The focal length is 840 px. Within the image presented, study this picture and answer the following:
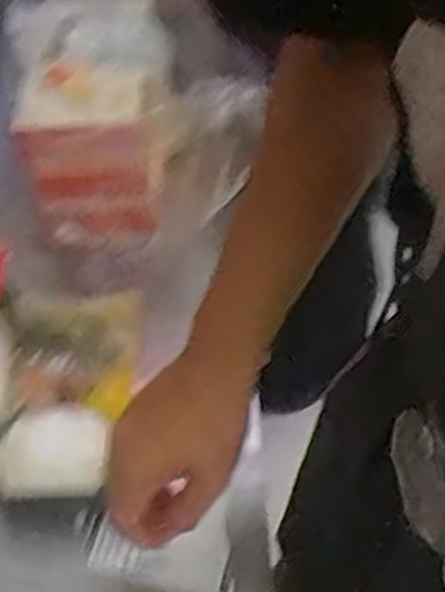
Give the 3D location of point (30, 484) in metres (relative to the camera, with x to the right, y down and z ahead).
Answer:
(-0.146, 0.142, 0.647)

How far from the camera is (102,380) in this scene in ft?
2.379

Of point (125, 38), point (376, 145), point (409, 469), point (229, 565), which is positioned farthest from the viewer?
point (125, 38)

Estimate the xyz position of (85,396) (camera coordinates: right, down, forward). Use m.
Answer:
(-0.115, 0.083, 0.712)

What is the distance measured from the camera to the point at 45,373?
0.706 metres

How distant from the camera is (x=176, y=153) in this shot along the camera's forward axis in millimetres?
736

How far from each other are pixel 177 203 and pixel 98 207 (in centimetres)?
7.4

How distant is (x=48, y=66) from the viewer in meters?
0.736

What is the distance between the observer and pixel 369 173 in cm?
50.8

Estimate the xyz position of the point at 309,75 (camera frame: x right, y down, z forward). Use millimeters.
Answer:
(50, -127, 478)

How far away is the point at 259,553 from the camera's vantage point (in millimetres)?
663

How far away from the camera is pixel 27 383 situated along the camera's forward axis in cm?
69.7

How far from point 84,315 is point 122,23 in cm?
27.1

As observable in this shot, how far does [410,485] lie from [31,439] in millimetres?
346

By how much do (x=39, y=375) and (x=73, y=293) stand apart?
0.447 feet

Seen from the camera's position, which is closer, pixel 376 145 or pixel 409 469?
pixel 409 469

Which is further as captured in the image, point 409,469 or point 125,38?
point 125,38

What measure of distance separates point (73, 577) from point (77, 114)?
372 mm

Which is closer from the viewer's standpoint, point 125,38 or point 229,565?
point 229,565

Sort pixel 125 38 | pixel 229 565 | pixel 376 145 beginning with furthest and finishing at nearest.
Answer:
pixel 125 38, pixel 229 565, pixel 376 145

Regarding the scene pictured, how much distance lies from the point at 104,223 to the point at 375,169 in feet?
1.071

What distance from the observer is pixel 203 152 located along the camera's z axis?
2.428ft

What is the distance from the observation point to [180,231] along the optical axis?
0.787m
